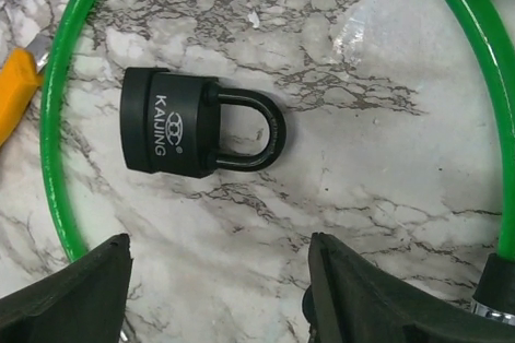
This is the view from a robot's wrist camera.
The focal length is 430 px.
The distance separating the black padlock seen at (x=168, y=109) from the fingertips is 3.8 inches.
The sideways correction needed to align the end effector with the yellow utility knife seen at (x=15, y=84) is 5.6 inches to the left.
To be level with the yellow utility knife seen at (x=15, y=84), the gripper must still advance 6.2 inches.
